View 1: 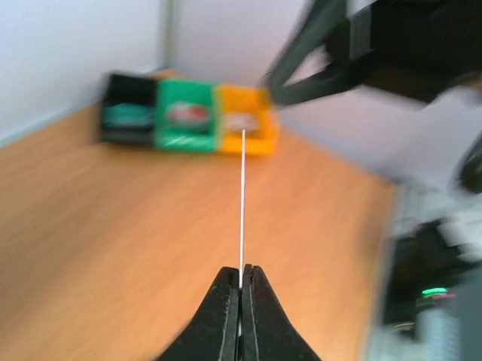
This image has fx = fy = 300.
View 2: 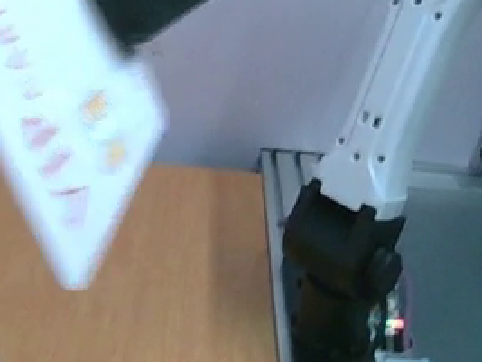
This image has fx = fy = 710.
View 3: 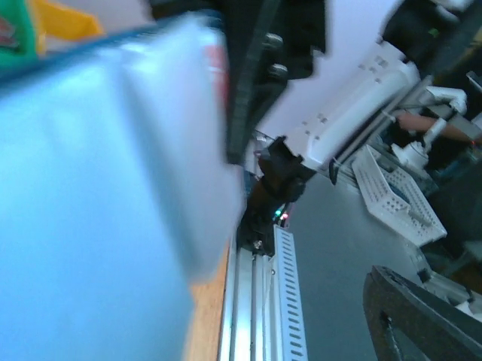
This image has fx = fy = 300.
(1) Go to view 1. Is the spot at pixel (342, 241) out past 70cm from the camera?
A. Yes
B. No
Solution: B
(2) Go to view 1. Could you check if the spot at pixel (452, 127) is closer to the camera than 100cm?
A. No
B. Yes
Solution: B
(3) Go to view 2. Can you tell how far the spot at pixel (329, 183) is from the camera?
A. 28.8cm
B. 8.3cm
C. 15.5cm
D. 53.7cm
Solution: D
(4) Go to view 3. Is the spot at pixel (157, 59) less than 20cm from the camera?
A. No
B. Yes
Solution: B
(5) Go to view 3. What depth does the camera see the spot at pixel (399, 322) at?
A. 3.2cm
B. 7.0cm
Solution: B
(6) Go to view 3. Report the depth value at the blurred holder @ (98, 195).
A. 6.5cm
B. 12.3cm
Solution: A
